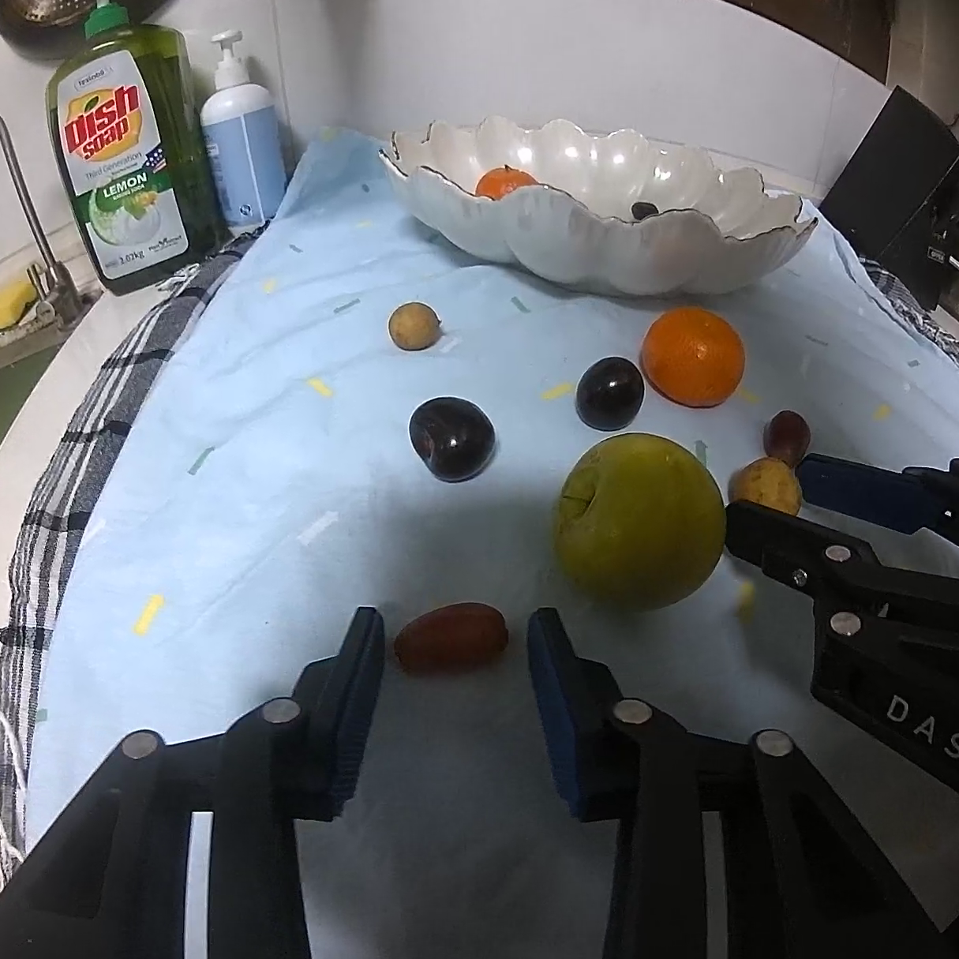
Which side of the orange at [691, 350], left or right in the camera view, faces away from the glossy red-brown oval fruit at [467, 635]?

right

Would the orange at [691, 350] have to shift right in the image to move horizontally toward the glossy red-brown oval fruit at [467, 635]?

no

